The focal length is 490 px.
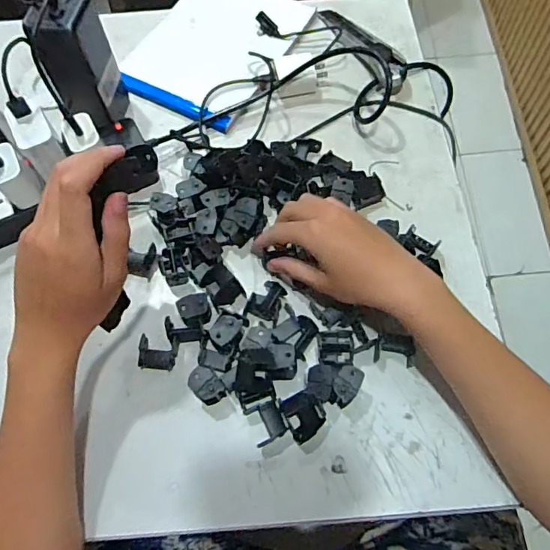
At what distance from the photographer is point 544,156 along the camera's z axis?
147.0cm

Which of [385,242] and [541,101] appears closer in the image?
[385,242]

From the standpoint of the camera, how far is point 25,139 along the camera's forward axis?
408 mm

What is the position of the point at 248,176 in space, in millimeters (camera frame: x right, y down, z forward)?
(-26, -95, 473)

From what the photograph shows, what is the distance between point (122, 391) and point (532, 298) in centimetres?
124.6

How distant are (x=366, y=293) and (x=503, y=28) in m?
1.791

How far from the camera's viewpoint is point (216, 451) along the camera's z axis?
40.4 cm

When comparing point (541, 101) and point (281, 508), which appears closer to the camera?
point (281, 508)

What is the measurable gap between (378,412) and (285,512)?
110 mm

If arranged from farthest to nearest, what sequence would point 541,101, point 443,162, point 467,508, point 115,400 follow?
point 541,101
point 443,162
point 115,400
point 467,508

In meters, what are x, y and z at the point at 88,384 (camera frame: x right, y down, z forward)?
(-0.162, 0.095, 0.425)

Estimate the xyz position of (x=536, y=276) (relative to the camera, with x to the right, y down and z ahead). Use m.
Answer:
(0.726, 0.003, 1.355)

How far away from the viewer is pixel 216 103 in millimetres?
563

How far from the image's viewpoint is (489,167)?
5.187 ft

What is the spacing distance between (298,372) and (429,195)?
0.233 m

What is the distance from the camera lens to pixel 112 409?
1.381 ft

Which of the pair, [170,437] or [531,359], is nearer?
[170,437]

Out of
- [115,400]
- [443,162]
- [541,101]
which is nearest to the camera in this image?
[115,400]

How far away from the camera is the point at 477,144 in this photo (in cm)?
162.9

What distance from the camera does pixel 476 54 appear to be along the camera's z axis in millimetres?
1799

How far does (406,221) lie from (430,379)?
0.162 meters

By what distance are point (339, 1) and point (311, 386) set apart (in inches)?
20.27

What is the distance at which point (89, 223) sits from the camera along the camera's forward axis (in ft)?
1.029
